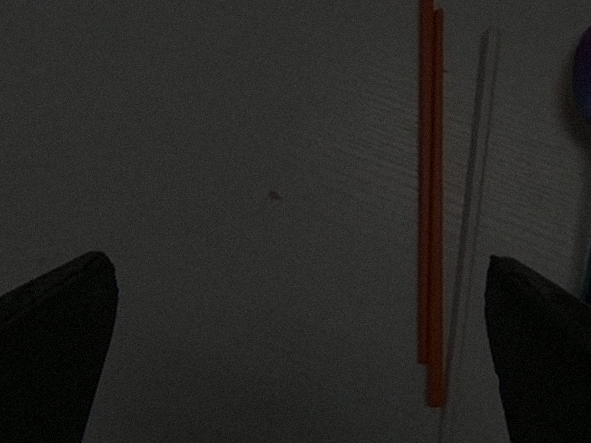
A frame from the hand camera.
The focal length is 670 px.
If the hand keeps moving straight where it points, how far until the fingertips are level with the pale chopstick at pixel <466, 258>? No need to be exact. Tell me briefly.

Roughly 9 cm ahead of the tips.

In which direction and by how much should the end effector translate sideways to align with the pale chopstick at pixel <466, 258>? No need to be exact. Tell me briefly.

Approximately 7 cm to the right.

